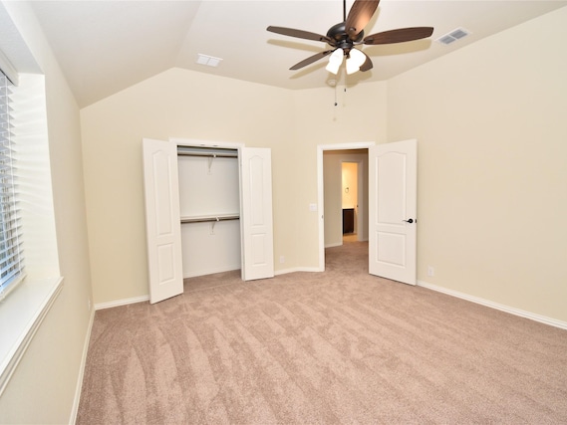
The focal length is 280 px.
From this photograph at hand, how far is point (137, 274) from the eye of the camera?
367cm

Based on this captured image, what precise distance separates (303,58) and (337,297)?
304 cm

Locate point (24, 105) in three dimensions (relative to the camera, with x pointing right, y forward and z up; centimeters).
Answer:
(-149, 163, 62)

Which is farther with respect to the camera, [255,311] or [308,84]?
[308,84]

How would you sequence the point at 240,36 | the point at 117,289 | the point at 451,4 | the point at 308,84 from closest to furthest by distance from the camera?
the point at 451,4
the point at 240,36
the point at 117,289
the point at 308,84

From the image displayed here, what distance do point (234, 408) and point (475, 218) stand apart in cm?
324

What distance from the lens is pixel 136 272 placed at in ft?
12.0

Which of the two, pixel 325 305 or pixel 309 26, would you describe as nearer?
pixel 309 26

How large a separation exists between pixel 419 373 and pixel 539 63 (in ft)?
10.3

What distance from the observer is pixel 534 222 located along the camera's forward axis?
2.85 m

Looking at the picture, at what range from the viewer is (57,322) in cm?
165

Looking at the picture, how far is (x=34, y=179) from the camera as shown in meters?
1.66

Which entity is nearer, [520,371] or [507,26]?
[520,371]

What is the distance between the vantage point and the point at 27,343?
1.13 meters

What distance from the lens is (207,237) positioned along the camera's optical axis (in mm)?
4649

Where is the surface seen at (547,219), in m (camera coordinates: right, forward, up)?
(2.62, 2.76, -0.07)

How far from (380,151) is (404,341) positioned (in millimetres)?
2731

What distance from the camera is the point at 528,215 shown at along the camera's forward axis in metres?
2.88

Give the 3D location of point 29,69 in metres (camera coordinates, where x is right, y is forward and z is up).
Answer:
(-1.44, 1.61, 0.81)

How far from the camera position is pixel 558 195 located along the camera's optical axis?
2.67 metres

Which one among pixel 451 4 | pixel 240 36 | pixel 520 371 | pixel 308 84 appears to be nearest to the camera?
pixel 520 371

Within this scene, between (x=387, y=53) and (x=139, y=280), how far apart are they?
425 cm

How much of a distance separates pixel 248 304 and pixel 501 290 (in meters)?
2.91
